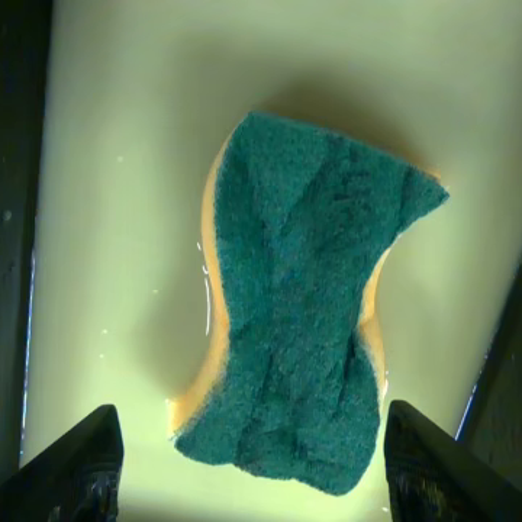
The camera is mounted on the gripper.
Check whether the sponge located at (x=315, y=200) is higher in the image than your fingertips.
yes
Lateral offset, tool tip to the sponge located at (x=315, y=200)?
right by 0.017 m
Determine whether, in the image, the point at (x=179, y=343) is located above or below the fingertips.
above
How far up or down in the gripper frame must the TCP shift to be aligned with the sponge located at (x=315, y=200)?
up by 0.029 m
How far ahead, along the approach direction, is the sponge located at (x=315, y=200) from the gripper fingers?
0.056 m
